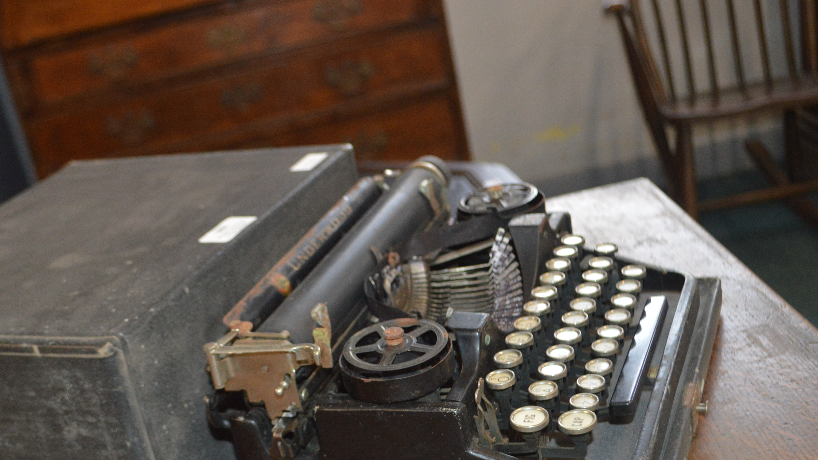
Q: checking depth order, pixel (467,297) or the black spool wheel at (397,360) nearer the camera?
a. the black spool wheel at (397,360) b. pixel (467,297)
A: a
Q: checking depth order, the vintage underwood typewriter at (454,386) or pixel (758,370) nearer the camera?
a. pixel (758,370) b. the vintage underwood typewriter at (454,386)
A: b
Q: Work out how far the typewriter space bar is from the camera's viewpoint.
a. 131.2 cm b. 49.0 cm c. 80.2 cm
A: c
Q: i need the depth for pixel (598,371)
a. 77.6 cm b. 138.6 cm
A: a
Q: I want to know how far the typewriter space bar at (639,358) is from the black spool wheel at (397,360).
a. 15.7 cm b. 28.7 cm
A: a
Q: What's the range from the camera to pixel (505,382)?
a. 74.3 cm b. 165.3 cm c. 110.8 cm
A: a
